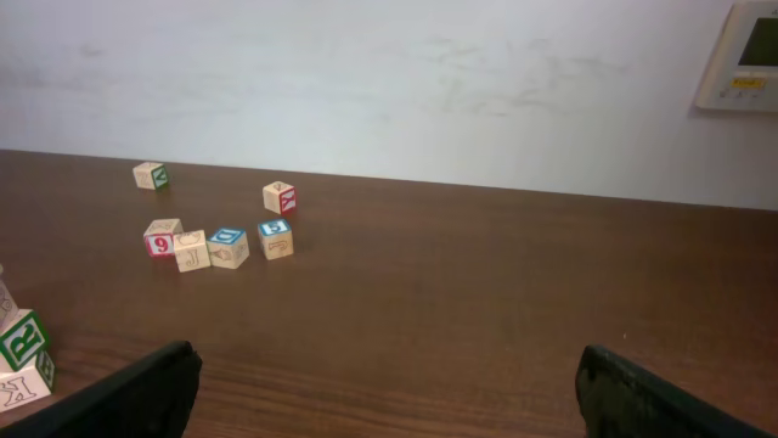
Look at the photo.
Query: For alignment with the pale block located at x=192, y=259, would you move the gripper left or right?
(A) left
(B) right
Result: (A) left
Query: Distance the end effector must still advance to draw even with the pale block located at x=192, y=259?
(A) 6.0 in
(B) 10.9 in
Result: (B) 10.9 in
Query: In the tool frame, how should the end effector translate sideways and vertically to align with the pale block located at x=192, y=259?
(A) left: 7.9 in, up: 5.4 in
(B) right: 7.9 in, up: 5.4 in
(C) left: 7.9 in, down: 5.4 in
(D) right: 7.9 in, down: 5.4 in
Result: (C) left: 7.9 in, down: 5.4 in
